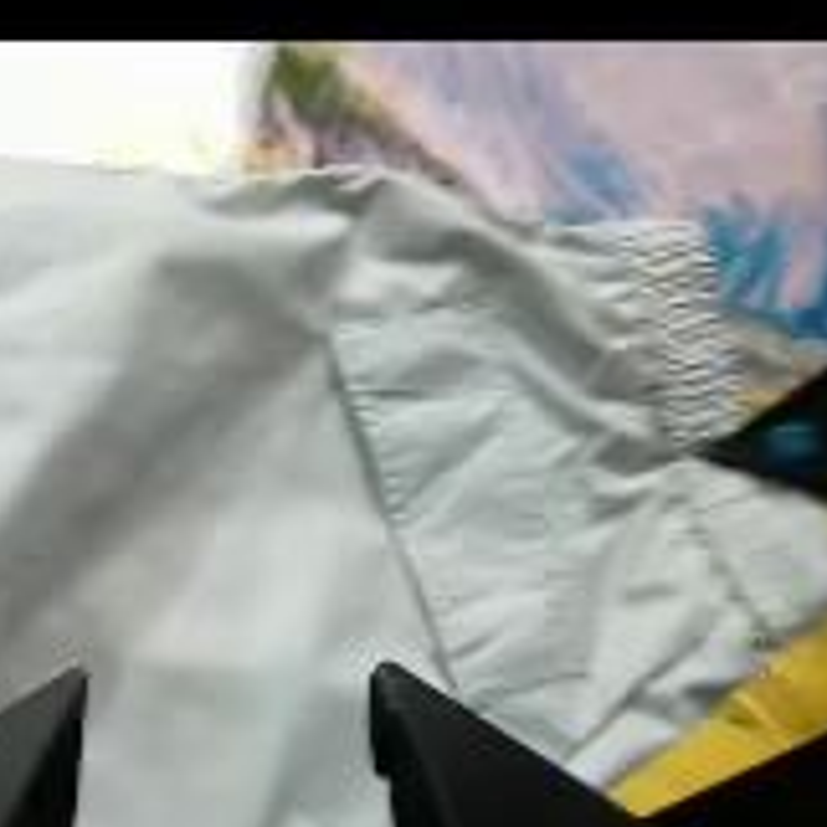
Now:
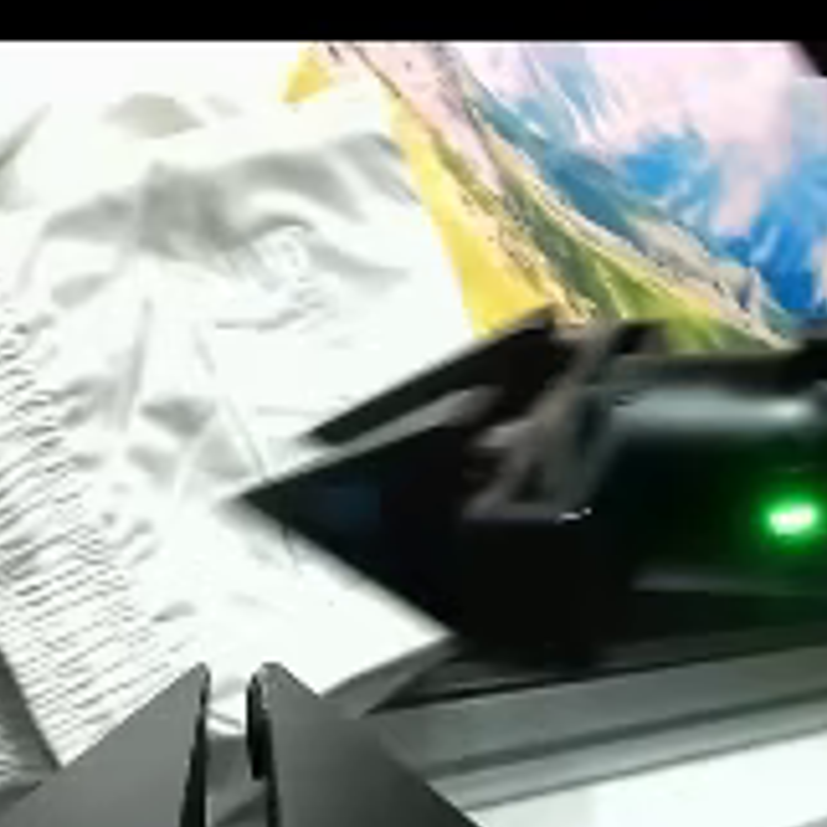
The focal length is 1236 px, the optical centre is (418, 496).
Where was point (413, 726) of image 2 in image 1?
out of view
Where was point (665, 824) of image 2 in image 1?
out of view
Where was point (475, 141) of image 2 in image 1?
hidden
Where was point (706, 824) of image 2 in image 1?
out of view
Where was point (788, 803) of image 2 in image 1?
out of view
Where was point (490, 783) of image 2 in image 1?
out of view
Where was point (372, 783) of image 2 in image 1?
on the gripper
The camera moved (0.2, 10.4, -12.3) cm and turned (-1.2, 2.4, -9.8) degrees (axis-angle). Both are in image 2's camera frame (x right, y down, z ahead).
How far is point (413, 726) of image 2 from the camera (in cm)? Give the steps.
In image 1: out of view, so can't triangulate
Estimated depth ≈ 51.7 cm
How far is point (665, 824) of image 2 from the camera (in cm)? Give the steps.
In image 1: out of view, so can't triangulate
Estimated depth ≈ 59.2 cm
